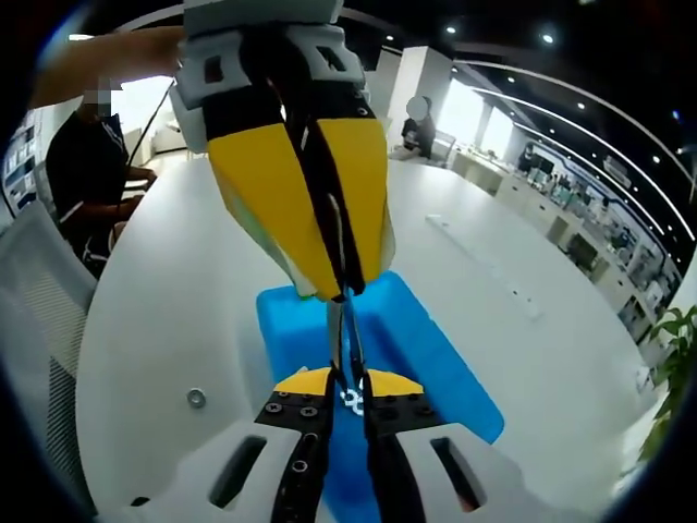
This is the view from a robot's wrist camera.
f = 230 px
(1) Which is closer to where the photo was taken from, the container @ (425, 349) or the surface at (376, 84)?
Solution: container @ (425, 349)
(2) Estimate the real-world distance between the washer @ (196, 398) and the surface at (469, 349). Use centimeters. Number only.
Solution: 26.3
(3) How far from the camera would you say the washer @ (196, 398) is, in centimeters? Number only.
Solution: 12.7
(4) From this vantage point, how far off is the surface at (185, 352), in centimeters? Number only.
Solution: 15.2
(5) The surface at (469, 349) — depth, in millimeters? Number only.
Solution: 215
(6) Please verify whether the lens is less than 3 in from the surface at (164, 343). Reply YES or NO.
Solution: NO
